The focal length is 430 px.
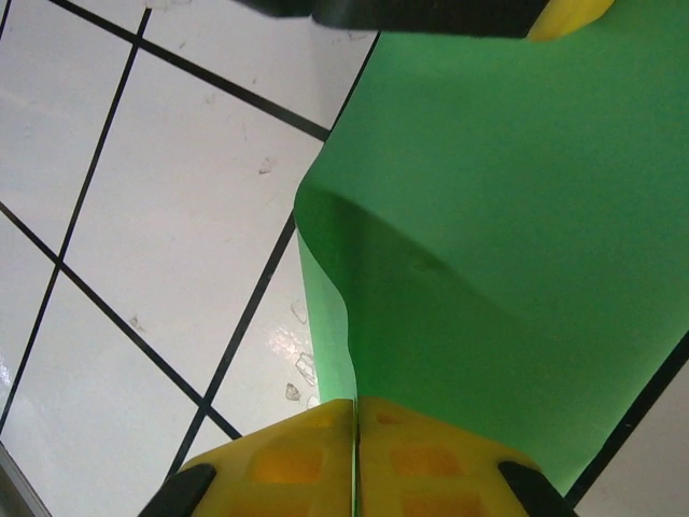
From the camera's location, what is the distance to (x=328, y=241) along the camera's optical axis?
124 millimetres

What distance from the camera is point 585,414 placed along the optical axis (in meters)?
0.097

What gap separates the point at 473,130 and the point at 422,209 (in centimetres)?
2.3

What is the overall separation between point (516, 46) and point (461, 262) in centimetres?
5.4

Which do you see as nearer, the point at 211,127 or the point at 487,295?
the point at 487,295

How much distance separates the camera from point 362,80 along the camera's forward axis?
0.122 m

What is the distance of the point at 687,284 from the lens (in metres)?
0.089

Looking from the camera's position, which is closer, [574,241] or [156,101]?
[574,241]

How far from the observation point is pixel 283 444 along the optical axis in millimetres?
71

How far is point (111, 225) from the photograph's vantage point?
172 mm

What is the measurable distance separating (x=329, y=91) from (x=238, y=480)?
0.350 ft

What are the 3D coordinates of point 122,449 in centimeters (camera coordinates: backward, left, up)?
(-16.9, 8.9, -7.5)

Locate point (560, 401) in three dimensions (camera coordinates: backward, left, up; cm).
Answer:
(-9.9, -5.1, -3.2)

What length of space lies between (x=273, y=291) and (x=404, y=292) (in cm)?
4.4

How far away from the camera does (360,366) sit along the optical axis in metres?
0.119

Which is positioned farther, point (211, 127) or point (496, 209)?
point (211, 127)

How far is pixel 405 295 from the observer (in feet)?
0.377

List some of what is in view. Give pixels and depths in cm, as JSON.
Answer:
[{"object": "sheet", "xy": [506, 215], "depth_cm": 10.5}]
